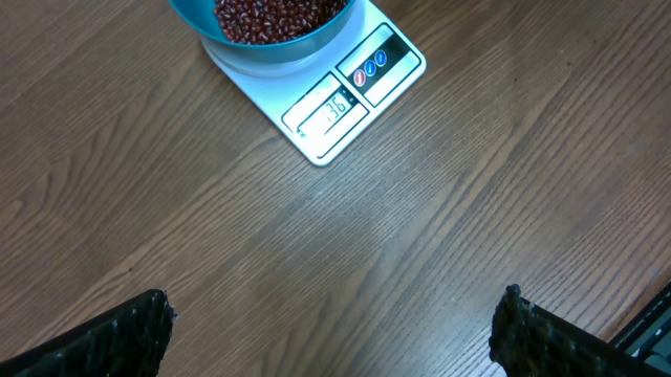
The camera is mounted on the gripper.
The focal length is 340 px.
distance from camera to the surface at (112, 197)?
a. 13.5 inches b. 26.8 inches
a.
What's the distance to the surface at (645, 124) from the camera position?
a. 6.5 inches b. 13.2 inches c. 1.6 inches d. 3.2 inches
b.
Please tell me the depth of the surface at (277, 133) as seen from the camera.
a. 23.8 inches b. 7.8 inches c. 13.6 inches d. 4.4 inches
c.
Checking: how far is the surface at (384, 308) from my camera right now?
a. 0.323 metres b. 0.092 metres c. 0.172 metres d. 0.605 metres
a.
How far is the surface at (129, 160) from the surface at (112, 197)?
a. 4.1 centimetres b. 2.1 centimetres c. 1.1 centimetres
a.
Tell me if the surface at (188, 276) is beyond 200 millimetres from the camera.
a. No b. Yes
b.
